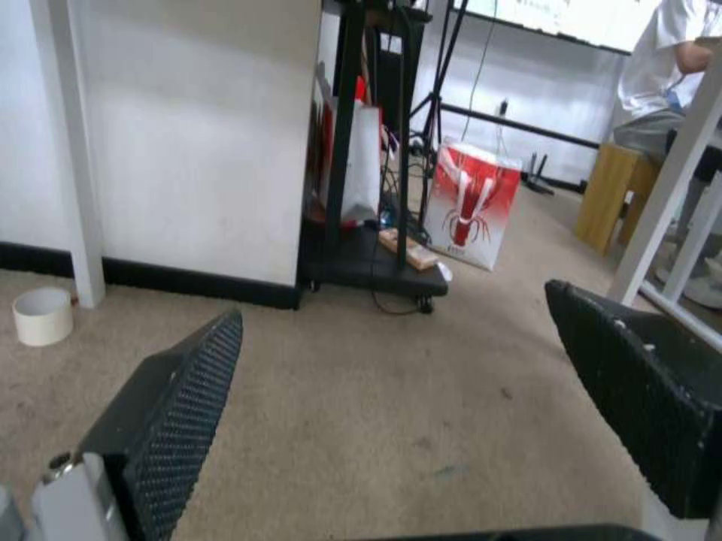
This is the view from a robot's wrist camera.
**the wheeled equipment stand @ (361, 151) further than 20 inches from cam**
Yes

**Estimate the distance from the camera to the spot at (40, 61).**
~23.4 inches

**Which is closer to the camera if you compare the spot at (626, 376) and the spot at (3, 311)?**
The spot at (626, 376)

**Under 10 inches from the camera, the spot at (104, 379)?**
No

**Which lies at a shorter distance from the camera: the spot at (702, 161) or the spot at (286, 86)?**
The spot at (286, 86)

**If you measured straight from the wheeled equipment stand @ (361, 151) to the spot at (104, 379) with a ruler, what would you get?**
~27.9 inches

